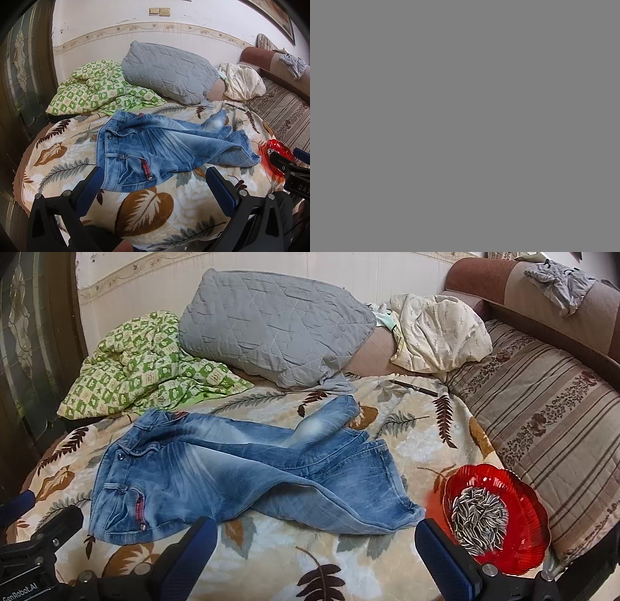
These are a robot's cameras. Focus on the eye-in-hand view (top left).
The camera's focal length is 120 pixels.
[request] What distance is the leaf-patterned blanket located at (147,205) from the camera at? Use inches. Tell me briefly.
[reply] Roughly 9.1 in from the viewpoint.
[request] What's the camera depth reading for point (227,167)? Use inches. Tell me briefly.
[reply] Approximately 11.8 in.
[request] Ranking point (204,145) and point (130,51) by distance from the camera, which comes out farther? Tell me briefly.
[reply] My answer is point (130,51).
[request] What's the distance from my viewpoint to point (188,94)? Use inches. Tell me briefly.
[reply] Somewhere near 23.1 in.
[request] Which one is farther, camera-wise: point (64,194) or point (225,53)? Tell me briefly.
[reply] Point (225,53) is the farther one.
